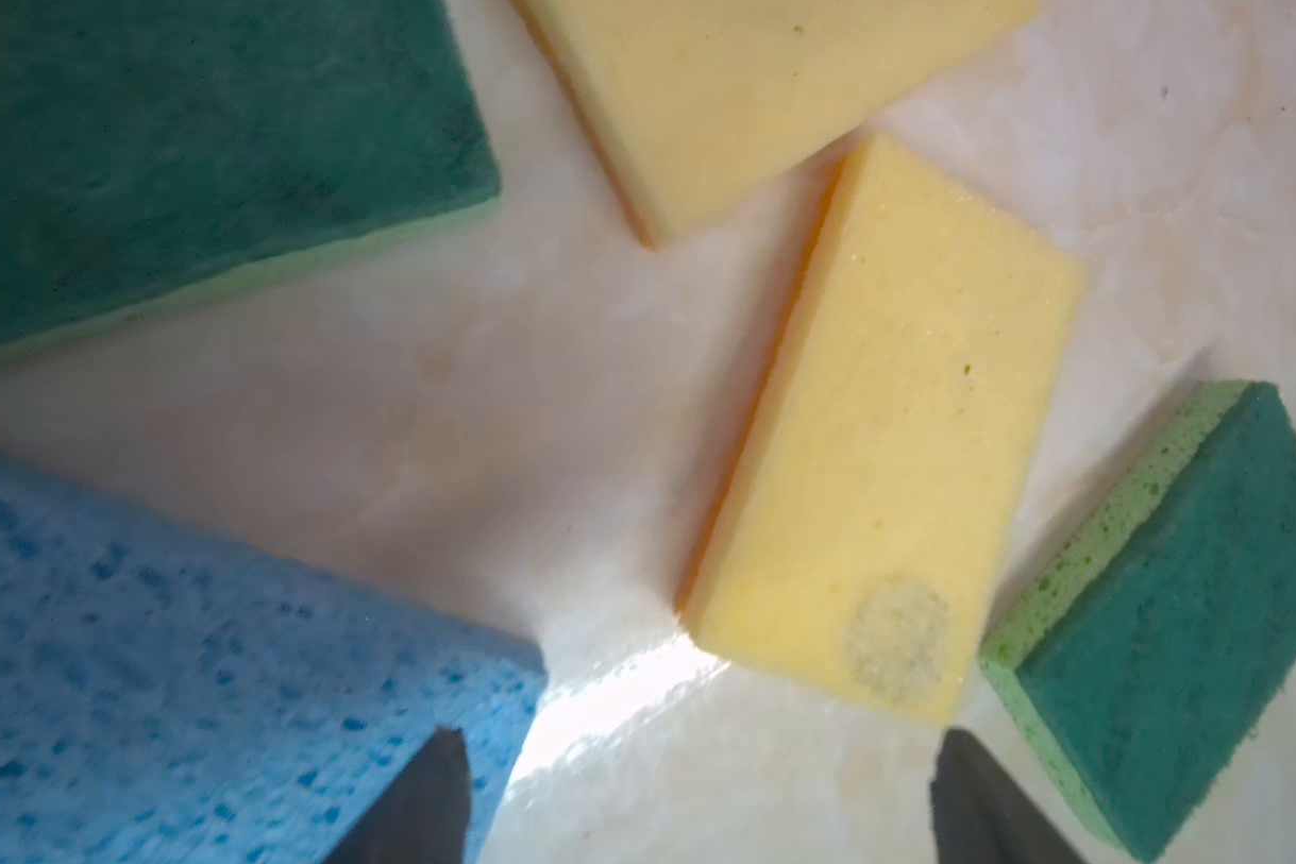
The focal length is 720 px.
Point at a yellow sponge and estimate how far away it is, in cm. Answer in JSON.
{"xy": [884, 433], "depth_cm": 16.2}
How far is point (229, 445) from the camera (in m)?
0.135
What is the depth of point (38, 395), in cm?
12.5
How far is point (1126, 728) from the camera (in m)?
0.188
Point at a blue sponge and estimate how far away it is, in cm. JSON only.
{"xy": [35, 697], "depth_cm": 11.5}
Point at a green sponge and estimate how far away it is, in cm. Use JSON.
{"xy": [55, 79], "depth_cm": 11.0}
